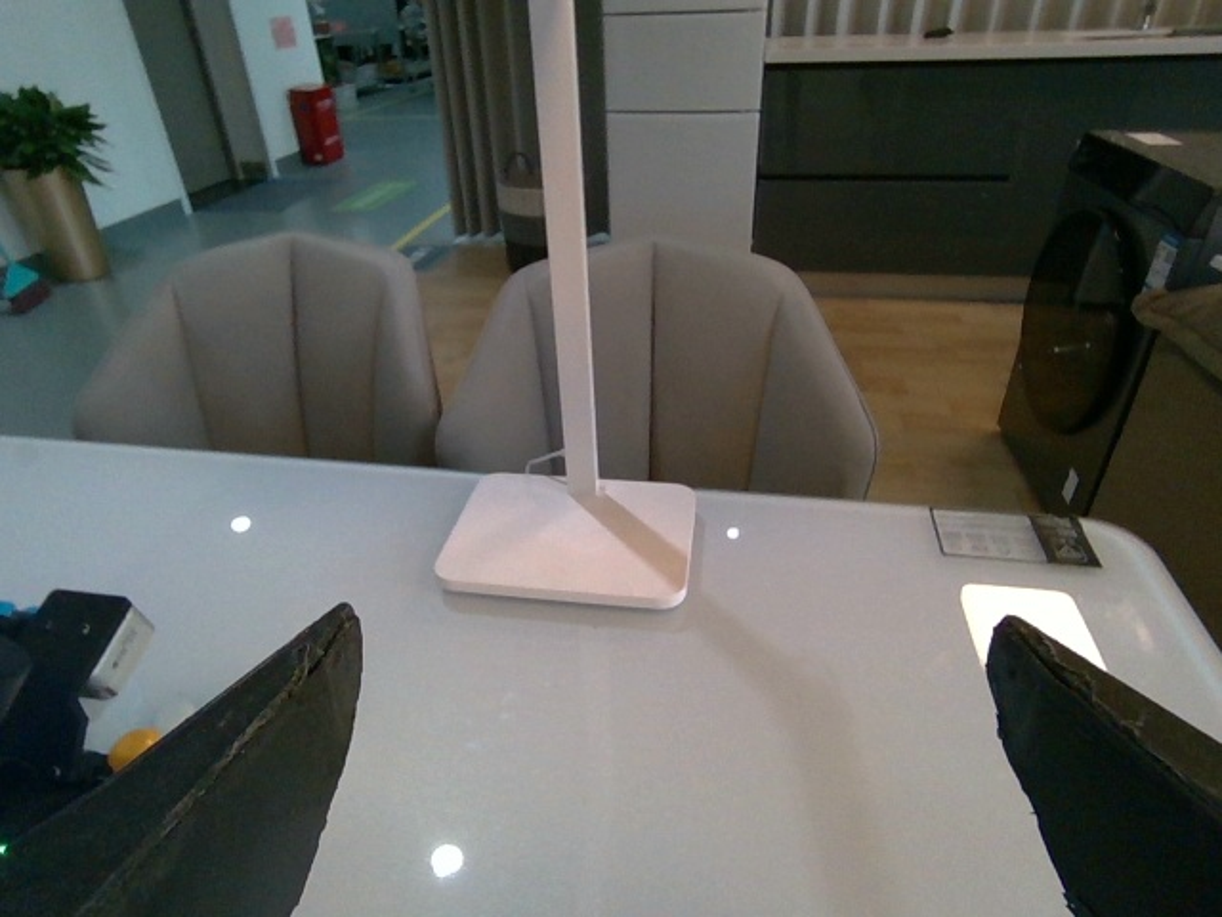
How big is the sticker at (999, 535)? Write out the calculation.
Actual size ≈ 13.3 cm
Edges: (937, 532), (1087, 541)
Apparent size = √((1087 - 937)² + (541 - 532)²) = 150 px
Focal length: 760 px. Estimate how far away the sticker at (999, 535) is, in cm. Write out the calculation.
Distance = focal length × actual size / apparent size = 760 × 13.3 / 150 = 67.4 cm
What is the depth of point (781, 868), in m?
0.458
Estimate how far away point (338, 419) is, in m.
1.046
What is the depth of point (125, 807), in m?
0.065
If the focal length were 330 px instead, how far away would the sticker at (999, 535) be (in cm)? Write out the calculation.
Distance = focal length × actual size / apparent size = 330 × 13.3 / 150 = 29.3 cm
